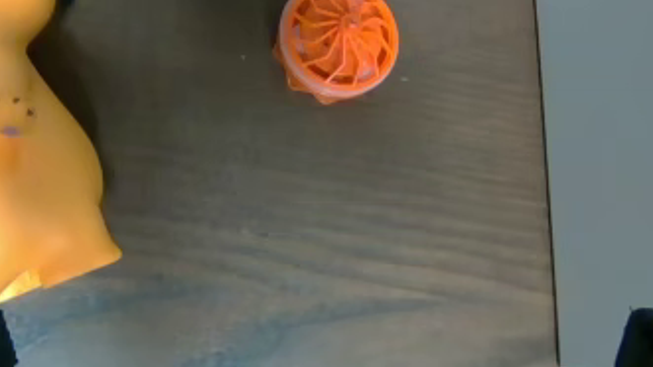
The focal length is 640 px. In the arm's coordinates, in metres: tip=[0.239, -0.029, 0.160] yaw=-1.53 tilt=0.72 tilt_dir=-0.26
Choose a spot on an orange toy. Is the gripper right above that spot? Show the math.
Orange toy: pixel (336, 46)
Going straight down, the gripper lands at: (190, 292)
Offset right in the picture ≈ 0.051 m
Offset up in the picture ≈ 0.099 m
Picture right, in the arm's axes = (cos(yaw), sin(yaw)) = (cos(-1.53), sin(-1.53)) = (0.041, -0.999)
Picture up, in the arm's axes = (-sin(yaw), cos(yaw)) = (0.999, 0.041)
Move = offset right * picture right + offset up * picture up = 0.051 * (0.041, -0.999) + 0.099 * (0.999, 0.041) = (0.101, -0.047) m
New position = tip + move = (0.239, -0.029) + (0.101, -0.047) = (0.340, -0.076) m
Length of the move = sqrt(0.101^2 + (-0.047)^2) = 0.111 m
Lined up (within 0.02 m)? 0.111 >= 0.02, so no
